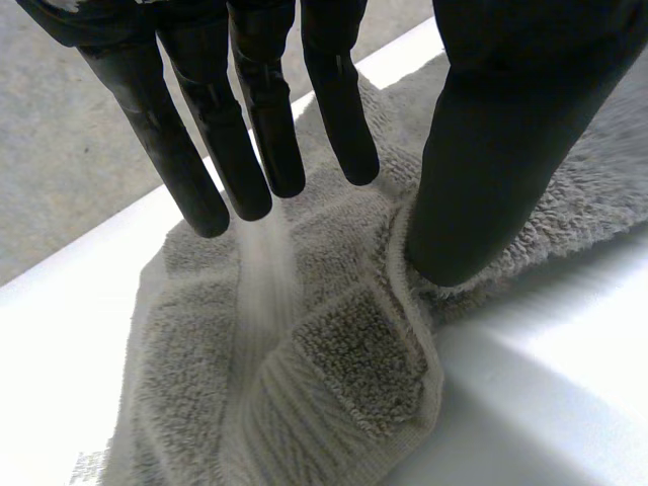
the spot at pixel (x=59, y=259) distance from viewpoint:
21.7 inches
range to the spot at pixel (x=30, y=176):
22.1 inches
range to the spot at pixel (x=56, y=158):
22.5 inches
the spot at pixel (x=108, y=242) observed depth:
20.5 inches
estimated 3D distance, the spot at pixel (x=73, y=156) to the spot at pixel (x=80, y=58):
5.4 inches
